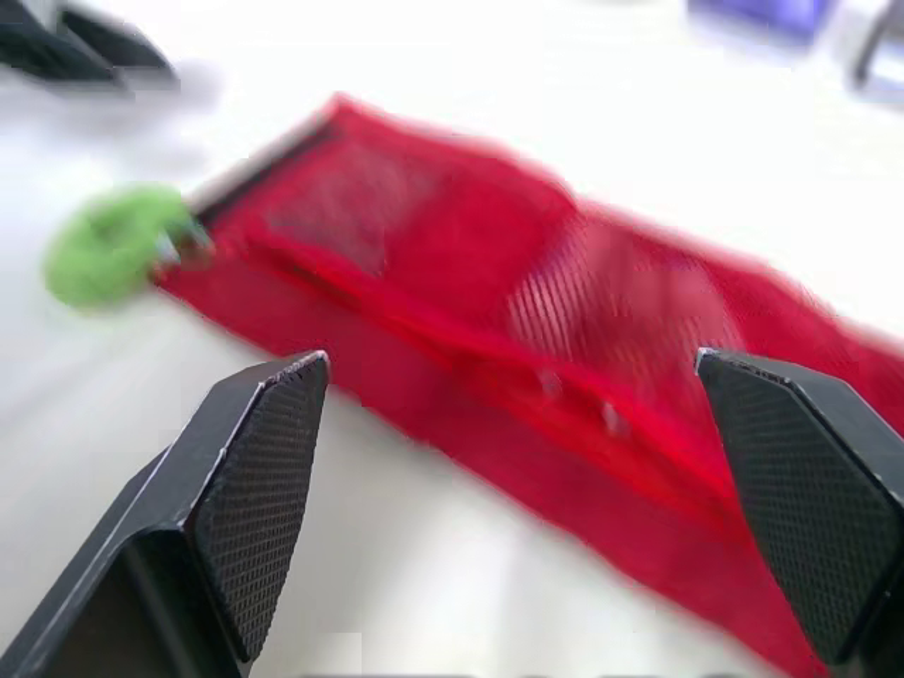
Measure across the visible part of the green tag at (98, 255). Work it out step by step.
Actual size ≈ 7.7 cm
Endpoints: (46, 284), (188, 207)
Size in the image = √((188 - 46)² + (284 - 207)²) = 162 px
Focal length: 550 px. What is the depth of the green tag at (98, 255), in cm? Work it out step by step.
Depth = focal length × actual size / size in the image = 550 × 7.7 / 162 = 26.1 cm
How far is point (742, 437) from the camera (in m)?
0.087
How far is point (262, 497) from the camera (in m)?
0.070
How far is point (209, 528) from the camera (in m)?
0.059
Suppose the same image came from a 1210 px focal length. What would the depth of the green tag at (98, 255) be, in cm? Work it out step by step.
Depth = focal length × actual size / size in the image = 1210 × 7.7 / 162 = 57.5 cm
